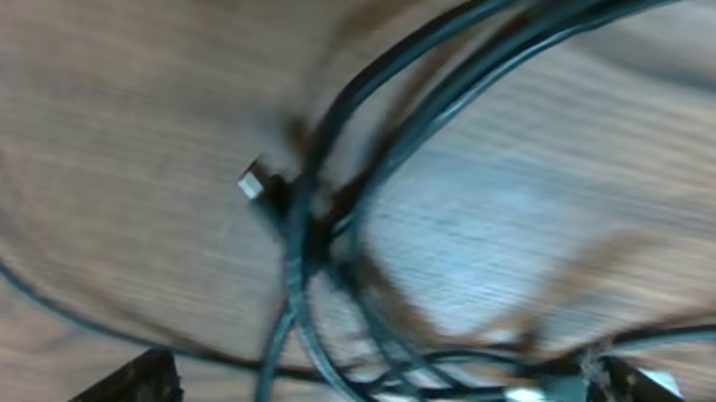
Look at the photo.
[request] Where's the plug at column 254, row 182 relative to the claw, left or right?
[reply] left
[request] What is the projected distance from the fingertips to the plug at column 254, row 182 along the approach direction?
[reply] about 2.5 inches
